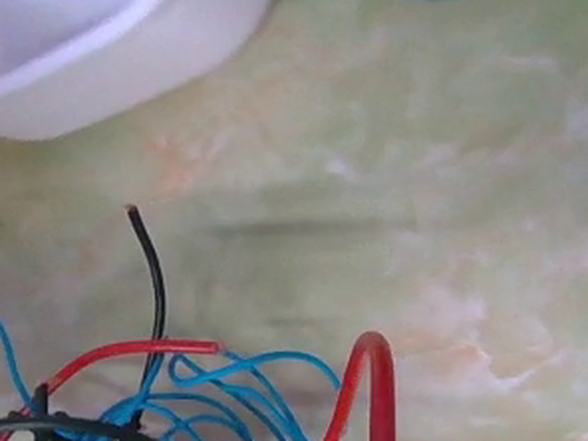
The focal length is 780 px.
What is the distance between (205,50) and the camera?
266 millimetres

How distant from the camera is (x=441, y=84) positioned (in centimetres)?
24.5

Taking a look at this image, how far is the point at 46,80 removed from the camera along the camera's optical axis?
24.1 centimetres

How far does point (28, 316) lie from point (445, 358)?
0.554ft

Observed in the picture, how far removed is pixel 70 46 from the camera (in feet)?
0.759

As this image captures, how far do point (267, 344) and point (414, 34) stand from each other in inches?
4.48

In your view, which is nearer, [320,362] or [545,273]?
[545,273]

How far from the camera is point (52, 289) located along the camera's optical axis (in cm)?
30.9

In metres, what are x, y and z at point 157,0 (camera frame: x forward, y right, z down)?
(0.222, -0.038, -0.062)

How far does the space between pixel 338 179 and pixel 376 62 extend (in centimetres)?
4.1

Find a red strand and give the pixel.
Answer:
(382, 408)

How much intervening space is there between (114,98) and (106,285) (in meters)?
0.070

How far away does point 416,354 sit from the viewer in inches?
9.31

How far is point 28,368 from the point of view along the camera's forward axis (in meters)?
0.308

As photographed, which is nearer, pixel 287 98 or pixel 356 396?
pixel 356 396

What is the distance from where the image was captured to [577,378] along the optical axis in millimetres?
213

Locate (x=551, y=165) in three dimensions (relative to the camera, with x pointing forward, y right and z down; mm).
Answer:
(225, 77, -16)

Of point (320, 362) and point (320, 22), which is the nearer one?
point (320, 362)
